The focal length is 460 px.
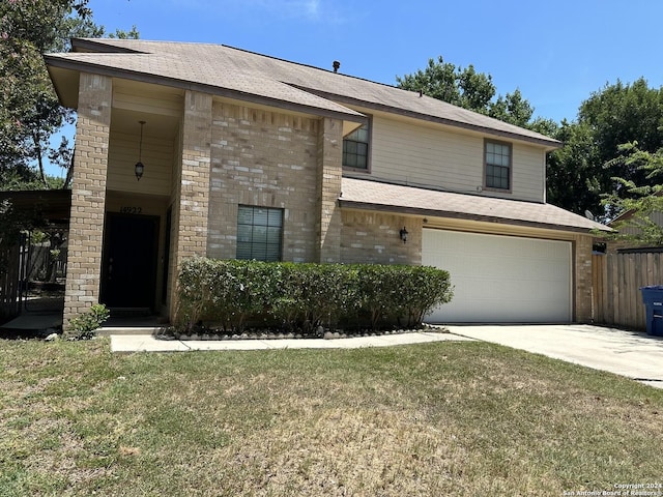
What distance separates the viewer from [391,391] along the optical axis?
5.33m

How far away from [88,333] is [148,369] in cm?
284

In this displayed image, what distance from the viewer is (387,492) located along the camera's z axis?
328 centimetres

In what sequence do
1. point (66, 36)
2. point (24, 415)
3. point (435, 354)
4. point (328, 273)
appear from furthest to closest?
point (66, 36) > point (328, 273) > point (435, 354) > point (24, 415)

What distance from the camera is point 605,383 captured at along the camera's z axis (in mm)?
5871

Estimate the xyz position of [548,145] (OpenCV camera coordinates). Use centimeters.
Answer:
(743, -353, 1569)

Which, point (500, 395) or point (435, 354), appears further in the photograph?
point (435, 354)

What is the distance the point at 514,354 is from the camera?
737 centimetres

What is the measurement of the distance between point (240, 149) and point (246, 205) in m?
1.17

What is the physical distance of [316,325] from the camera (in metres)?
9.25

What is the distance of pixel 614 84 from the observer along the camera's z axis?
27781 millimetres

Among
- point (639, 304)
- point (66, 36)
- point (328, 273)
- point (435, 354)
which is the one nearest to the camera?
point (435, 354)

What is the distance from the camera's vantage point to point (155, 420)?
4156 millimetres

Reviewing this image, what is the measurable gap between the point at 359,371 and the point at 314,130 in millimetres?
6122

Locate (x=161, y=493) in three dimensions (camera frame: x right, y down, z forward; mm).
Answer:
(-1148, 1651, 3088)

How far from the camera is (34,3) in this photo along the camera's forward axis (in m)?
10.5

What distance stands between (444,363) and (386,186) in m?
7.03

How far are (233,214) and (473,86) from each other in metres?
25.9

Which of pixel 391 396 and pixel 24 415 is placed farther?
pixel 391 396

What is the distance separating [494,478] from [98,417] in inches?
136

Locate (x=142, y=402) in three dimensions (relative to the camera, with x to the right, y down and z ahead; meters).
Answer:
(-1.89, 1.54, 4.58)

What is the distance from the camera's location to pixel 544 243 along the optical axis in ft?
44.6

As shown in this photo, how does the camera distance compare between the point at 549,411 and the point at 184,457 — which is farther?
the point at 549,411
